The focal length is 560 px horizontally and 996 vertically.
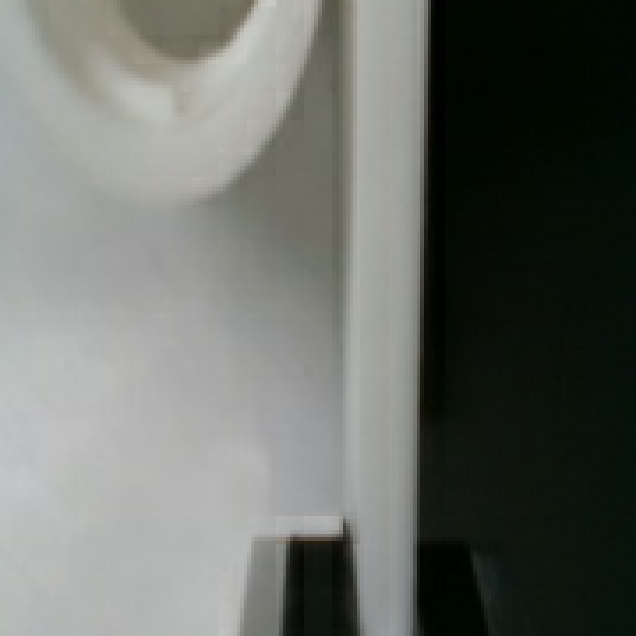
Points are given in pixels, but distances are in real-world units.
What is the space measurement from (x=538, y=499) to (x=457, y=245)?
3.4 centimetres

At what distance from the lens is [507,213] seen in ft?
0.30

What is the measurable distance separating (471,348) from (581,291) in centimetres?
2.0

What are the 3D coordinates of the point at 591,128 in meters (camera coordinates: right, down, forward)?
(0.045, -0.018, 0.090)

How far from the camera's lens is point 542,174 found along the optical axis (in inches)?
3.60

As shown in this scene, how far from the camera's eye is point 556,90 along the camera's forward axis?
0.09 meters

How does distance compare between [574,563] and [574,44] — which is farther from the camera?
[574,563]

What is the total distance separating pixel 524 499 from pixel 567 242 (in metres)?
0.03

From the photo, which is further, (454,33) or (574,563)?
(574,563)

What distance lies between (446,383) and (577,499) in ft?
0.10

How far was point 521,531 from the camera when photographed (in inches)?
4.18

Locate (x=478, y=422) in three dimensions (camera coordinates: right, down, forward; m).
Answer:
(0.029, 0.011, 0.101)

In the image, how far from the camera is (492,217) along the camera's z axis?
0.09 metres

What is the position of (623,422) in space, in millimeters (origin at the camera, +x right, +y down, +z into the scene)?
(57, 11, 102)

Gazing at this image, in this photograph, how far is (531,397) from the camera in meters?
0.10

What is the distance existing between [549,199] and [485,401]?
0.075ft

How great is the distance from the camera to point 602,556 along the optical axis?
108mm

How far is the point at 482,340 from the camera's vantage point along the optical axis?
0.320ft

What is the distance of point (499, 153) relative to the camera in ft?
0.30

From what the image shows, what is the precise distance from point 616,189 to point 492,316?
24 millimetres
